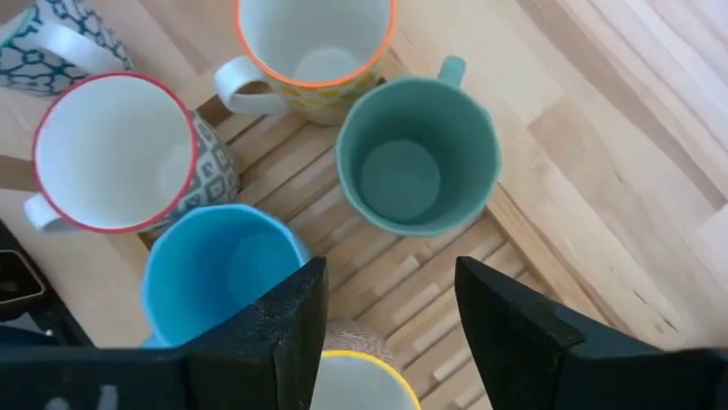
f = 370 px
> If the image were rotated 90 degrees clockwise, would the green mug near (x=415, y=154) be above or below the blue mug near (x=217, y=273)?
below
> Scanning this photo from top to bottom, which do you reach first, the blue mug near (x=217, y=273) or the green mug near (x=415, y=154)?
the green mug
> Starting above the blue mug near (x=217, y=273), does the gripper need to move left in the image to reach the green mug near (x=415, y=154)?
no
